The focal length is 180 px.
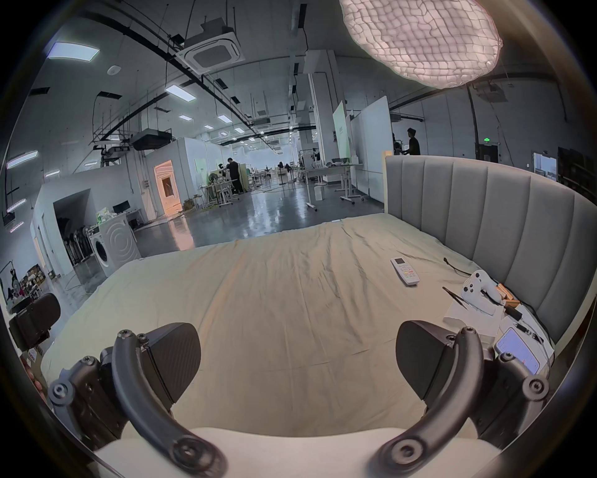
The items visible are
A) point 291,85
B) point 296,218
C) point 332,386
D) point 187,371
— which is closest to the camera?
point 187,371

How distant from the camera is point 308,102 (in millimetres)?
5611

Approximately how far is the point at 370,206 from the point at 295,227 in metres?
1.439

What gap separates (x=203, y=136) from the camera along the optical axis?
19.807 feet

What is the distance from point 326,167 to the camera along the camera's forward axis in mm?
2970

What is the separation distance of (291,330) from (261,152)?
7.205 m

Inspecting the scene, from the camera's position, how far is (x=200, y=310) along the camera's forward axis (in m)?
0.469

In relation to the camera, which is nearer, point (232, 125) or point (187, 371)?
point (187, 371)

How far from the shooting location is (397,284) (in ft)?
1.494

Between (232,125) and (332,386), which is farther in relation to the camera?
(232,125)

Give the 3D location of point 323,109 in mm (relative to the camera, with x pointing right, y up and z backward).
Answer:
(826, 4254, -4770)

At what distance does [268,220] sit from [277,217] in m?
0.207

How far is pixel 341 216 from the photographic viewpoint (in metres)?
2.636

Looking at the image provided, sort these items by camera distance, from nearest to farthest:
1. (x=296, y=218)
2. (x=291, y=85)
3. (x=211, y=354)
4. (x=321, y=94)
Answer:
(x=211, y=354) < (x=296, y=218) < (x=321, y=94) < (x=291, y=85)

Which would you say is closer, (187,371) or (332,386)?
(187,371)

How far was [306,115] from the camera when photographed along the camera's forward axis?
609.0 centimetres

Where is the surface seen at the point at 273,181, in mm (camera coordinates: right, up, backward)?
(-977, 2238, -6559)

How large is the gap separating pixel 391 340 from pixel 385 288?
0.175 m

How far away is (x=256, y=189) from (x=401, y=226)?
6403mm

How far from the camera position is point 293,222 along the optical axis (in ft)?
9.090

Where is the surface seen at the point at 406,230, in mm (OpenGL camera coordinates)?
(512, 43, -740)

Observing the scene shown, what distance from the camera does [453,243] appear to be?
1.681ft

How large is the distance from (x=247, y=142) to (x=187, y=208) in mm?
3550
